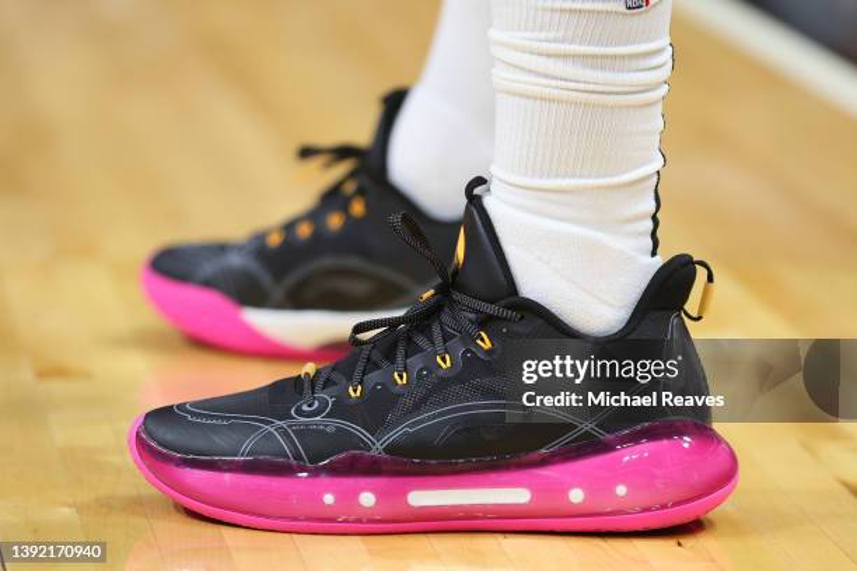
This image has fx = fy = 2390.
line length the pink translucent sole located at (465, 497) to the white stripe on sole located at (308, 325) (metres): 0.3
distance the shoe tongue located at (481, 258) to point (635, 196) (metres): 0.1
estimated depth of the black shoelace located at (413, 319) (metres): 1.3
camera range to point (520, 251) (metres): 1.3
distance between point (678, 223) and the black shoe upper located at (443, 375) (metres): 0.7
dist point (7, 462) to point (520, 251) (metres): 0.3
